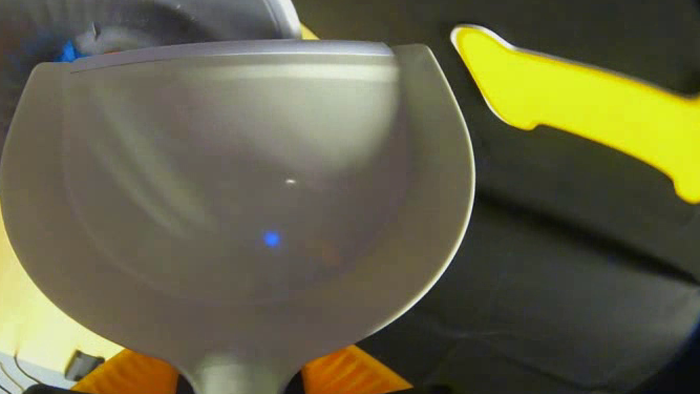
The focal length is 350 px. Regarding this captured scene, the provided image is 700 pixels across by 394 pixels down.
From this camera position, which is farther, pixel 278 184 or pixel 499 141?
pixel 499 141

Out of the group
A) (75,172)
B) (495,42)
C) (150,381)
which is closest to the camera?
(150,381)

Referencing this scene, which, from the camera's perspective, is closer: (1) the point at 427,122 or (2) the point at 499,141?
(1) the point at 427,122

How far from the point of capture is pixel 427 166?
0.536 ft

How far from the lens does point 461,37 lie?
0.25 meters

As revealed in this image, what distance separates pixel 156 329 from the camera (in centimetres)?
10.6

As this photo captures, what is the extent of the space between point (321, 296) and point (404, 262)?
0.04 m

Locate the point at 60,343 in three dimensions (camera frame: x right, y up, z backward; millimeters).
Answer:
(-454, -308, -361)

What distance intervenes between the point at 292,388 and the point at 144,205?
117mm

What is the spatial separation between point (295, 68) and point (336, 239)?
9.7 centimetres

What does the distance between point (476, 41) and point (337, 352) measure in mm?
271

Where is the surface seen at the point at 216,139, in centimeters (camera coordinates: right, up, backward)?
(-6.4, 3.2, -15.2)

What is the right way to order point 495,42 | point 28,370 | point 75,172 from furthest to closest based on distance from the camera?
point 28,370, point 495,42, point 75,172

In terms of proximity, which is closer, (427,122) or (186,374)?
(186,374)

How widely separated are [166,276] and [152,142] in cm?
7.6

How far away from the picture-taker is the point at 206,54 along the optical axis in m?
0.14

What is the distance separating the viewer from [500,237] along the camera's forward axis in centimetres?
54.0

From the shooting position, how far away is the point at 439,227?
147 mm

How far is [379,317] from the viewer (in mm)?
124

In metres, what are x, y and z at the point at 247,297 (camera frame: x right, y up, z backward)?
(-0.045, -0.054, -0.144)

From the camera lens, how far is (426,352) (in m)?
0.62

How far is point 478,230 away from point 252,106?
1.637 feet

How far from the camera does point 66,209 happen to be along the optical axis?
0.12 m
